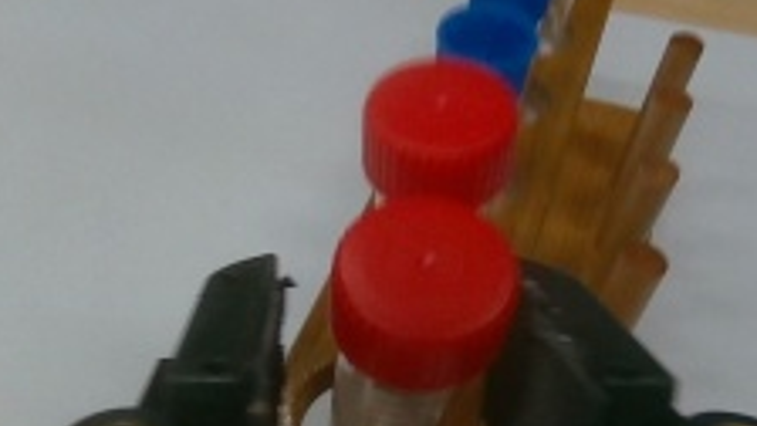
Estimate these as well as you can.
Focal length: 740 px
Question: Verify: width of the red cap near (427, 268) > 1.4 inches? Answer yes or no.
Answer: No.

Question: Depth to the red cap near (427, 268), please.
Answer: 2.6 inches.

